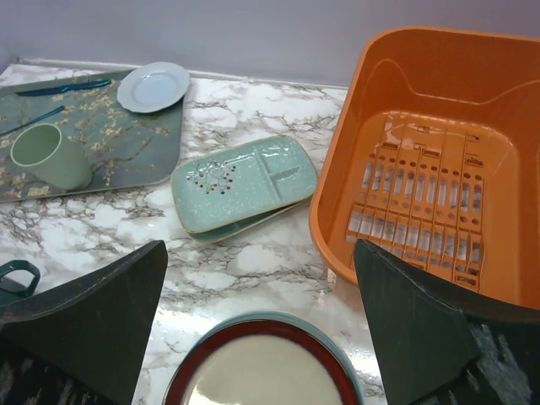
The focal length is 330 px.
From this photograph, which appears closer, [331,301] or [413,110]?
[331,301]

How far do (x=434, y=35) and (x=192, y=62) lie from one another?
476mm

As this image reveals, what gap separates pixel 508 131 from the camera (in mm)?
510

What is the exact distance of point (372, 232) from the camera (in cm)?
47.0

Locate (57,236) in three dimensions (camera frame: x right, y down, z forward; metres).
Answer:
(-0.351, 0.053, 0.537)

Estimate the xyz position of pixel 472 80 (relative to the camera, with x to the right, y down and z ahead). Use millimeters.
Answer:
(294, -182, 482)

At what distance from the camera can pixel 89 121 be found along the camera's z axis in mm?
656

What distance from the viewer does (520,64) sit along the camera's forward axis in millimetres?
443

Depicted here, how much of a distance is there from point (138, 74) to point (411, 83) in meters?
0.536

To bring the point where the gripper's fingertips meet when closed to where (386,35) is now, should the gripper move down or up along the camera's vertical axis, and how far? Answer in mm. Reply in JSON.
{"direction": "up", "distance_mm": 251}

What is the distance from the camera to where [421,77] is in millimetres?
501

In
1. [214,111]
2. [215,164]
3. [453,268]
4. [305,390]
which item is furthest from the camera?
[214,111]

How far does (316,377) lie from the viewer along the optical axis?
345 millimetres

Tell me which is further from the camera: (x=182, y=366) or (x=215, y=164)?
(x=215, y=164)

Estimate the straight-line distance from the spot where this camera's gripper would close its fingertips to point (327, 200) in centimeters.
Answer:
25.5

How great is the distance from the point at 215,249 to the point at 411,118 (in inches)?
15.31

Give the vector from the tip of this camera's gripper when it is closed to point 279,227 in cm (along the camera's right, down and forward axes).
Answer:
(1.7, 1.6, 35.9)

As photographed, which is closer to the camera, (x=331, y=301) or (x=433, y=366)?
(x=433, y=366)

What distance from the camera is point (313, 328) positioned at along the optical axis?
357 millimetres

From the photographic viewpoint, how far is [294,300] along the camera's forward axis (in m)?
0.450

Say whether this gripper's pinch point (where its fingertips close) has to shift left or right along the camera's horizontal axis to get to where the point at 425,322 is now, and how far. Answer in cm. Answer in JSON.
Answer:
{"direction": "right", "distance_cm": 4.3}

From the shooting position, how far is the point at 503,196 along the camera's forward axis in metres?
0.473

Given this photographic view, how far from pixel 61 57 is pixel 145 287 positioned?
2.947 ft

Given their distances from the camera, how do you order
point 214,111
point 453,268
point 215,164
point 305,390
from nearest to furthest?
point 305,390, point 453,268, point 215,164, point 214,111

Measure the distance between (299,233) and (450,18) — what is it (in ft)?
1.321

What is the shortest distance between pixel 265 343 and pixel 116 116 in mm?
536

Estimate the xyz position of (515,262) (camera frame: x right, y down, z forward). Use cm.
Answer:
(31.3, 7.5, 42.2)
